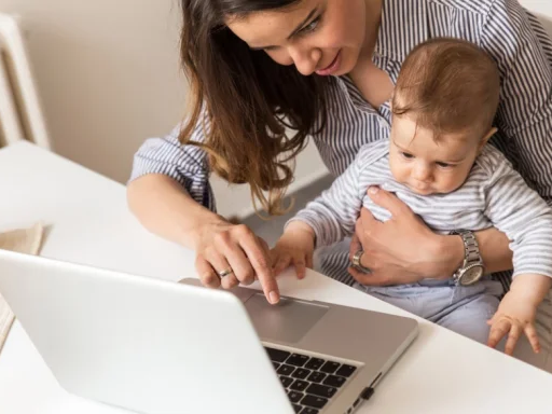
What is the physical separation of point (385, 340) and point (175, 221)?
415 mm

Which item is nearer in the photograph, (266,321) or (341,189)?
(266,321)

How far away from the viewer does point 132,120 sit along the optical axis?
2407 millimetres

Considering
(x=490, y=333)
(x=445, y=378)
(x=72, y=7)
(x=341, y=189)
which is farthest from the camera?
(x=72, y=7)

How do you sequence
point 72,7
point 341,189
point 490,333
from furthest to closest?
1. point 72,7
2. point 341,189
3. point 490,333

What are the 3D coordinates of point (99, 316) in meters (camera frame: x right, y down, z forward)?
(-0.17, 0.11, 0.82)

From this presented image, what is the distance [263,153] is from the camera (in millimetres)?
1378

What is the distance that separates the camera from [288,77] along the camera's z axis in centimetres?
137

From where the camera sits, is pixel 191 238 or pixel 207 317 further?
pixel 191 238

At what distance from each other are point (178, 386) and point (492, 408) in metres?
0.32

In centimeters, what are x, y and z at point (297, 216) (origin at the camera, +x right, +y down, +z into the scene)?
(3, 1, 131)

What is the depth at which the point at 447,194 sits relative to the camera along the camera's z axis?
1190 millimetres

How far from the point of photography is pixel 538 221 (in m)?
1.16

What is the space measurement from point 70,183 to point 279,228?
1.35 meters

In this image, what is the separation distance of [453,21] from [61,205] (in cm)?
68

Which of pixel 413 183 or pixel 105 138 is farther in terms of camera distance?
pixel 105 138

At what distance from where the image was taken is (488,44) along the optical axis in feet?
3.88

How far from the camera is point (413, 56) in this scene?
116cm

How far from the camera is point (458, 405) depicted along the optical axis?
0.85 meters

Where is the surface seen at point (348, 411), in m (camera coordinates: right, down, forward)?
(0.07, 0.21, 0.86)

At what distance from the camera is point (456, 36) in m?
1.23

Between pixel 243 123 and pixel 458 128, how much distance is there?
1.21 ft

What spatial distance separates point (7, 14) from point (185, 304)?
1489 millimetres
